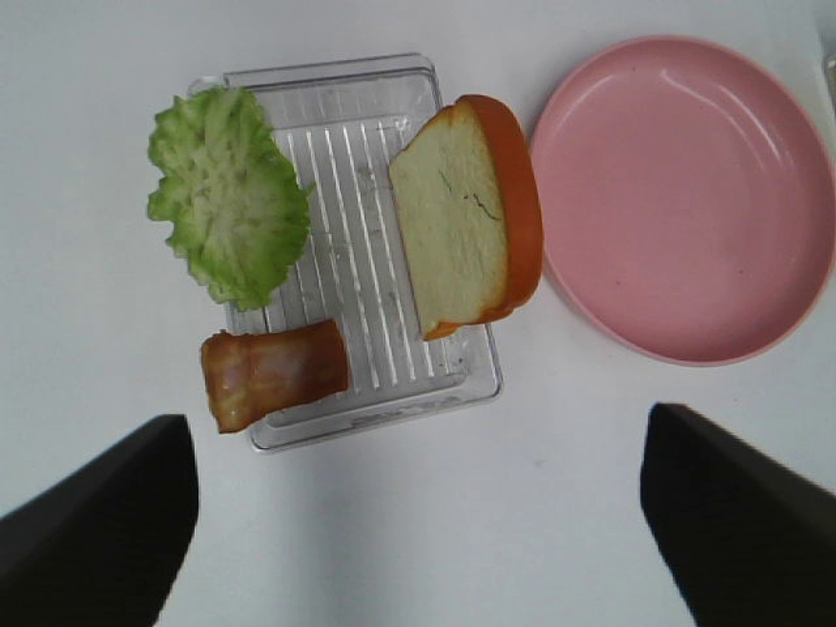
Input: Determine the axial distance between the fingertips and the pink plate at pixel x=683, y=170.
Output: 328 mm
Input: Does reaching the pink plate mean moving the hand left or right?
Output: Right
